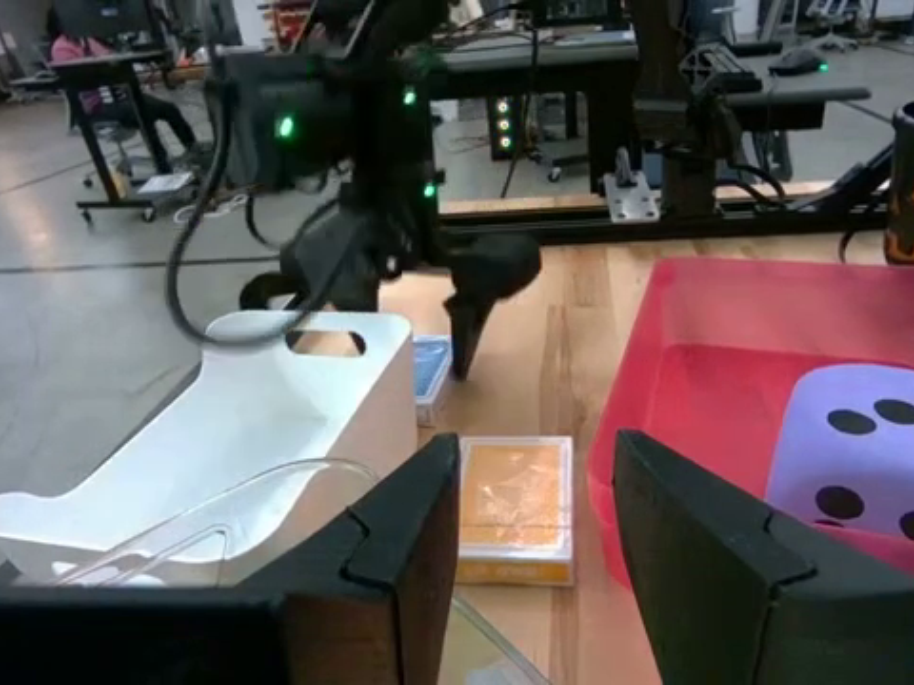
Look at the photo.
In the gripper's frame, the orange box at pixel (x=518, y=550) sits relative to its pointing line, up or down, at 13.3 cm down.
The lateral offset of the lilac die at pixel (x=894, y=465) from the gripper fingertips is 14.2 cm to the right.
The orange box at pixel (x=518, y=550) lies ahead of the gripper tips, along the gripper axis, by 14.3 cm.
Depth-wise, along the approach, the lilac die at pixel (x=894, y=465) lies in front of the fingers by 10.3 cm.
